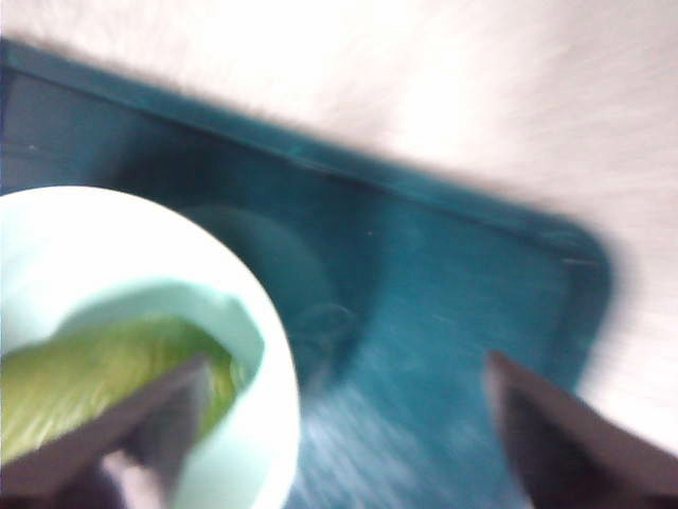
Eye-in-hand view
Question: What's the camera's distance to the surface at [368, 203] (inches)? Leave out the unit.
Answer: 6.8

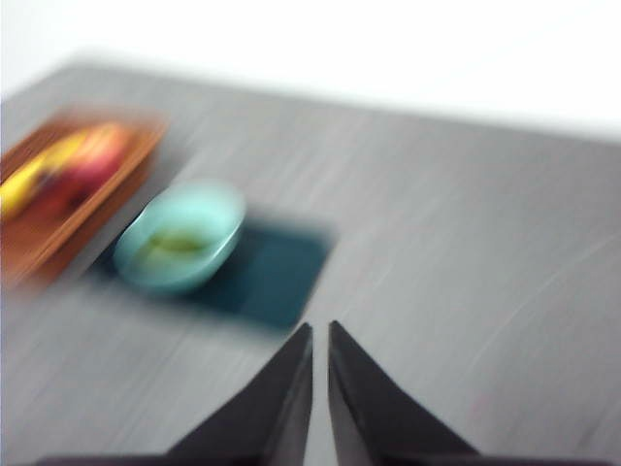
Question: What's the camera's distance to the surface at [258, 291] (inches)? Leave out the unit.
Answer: 19.9

